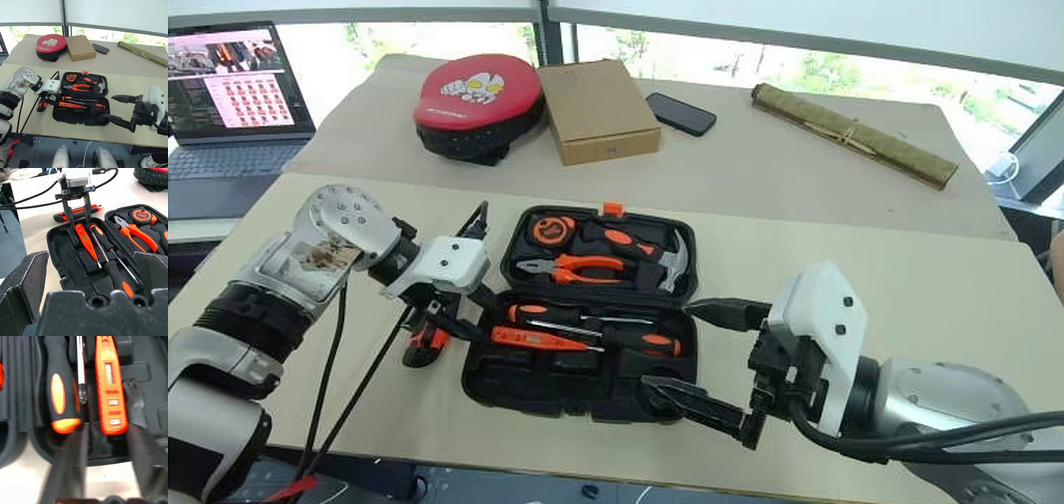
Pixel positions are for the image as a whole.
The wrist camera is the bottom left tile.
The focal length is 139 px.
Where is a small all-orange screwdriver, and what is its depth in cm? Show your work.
Pixel: (109, 388)
Opposite edges: (97, 386), (122, 383)
Size in the image = √((122 − 97)² + (386 − 383)²) = 25 px
Actual size ≈ 1.8 cm
Distance = focal length × actual size ÷ size in the image = 139 × 1.8 ÷ 25 = 10.0 cm
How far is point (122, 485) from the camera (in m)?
0.113
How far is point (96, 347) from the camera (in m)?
0.109
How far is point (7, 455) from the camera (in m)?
0.094
